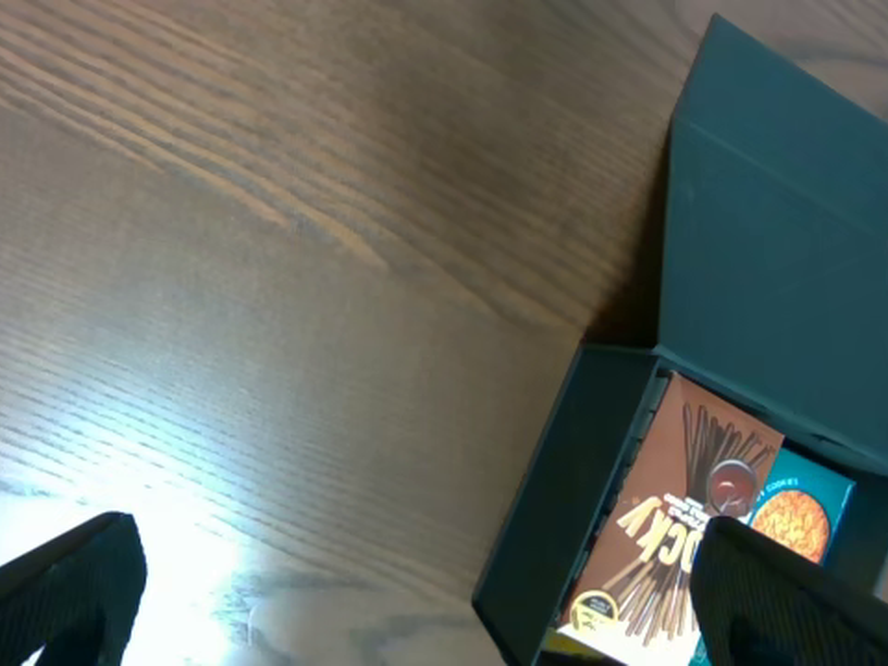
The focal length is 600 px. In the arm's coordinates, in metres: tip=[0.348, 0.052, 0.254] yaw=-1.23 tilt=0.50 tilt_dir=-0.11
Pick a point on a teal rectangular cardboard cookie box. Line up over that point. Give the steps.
Teal rectangular cardboard cookie box: at (792, 169)
Where the gripper would land: (306, 384)
Offset right in the image ~ 0.330 m
Offset up in the image ~ 0.148 m
Image right, in the arm's axes = (cos(yaw), sin(yaw)) = (cos(-1.23), sin(-1.23)) = (0.334, -0.942)
Image up, in the arm's axes = (-sin(yaw), cos(yaw)) = (0.942, 0.334)
Move = offset right * image right + offset up * image up = 0.330 * (0.334, -0.942) + 0.148 * (0.942, 0.334) = (0.250, -0.261) m
Goal = tip + move = (0.348, 0.052) + (0.250, -0.261) = (0.598, -0.209) m
Length of the move = sqrt(0.250**2 + (-0.261)**2) = 0.361 m
Lined up before moving (within 0.02 m)? 0.361 >= 0.02, so no
